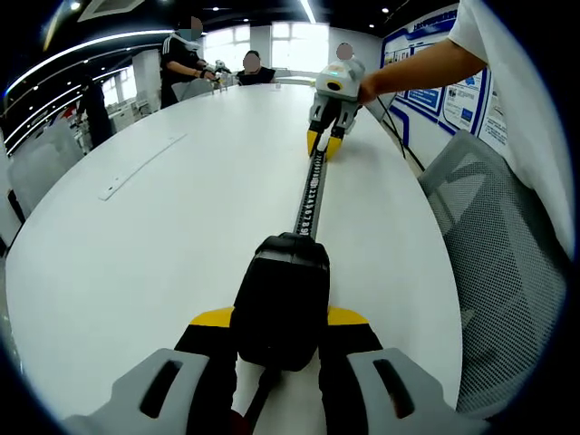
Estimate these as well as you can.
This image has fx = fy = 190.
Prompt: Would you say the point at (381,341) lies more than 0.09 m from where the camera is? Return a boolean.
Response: True

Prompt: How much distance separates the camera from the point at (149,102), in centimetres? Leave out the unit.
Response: 318.4

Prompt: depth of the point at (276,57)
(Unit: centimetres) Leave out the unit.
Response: 395.7

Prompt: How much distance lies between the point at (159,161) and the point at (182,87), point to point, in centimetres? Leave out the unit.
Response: 115.6

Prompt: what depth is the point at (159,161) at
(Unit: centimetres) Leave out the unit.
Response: 34.7

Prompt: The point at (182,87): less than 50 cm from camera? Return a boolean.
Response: False

